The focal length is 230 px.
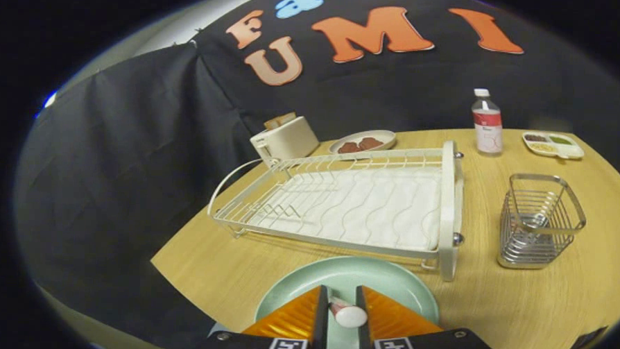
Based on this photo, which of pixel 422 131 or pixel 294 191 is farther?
pixel 422 131

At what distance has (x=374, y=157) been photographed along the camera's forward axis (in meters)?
0.432

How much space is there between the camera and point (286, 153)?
71.1cm

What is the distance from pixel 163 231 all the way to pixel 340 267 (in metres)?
1.066

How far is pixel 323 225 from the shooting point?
15.02 inches

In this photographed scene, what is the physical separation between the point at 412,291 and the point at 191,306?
4.194 feet

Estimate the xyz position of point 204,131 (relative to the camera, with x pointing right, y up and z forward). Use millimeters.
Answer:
(-580, 290, 1144)

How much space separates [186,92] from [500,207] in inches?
54.05

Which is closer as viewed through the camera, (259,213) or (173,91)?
(259,213)

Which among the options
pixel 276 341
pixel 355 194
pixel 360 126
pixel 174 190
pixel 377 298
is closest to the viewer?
pixel 276 341

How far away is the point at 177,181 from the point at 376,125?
96.9 centimetres

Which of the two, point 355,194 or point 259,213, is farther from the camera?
point 259,213

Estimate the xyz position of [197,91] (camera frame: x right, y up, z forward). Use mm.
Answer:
(-627, 553, 1090)

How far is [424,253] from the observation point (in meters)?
0.176

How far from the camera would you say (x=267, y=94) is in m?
0.985

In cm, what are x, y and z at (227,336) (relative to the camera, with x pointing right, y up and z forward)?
(-3.6, -7.0, 6.3)

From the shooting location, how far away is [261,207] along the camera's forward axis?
1.769 ft

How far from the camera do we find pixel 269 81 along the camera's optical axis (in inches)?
36.72

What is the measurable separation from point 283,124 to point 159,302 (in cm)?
116.1

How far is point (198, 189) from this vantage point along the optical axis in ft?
3.643

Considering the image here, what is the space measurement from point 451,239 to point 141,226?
3.924 feet

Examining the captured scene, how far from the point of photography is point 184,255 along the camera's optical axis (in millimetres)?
505

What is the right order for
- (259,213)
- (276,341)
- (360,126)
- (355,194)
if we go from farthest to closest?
(360,126)
(259,213)
(355,194)
(276,341)
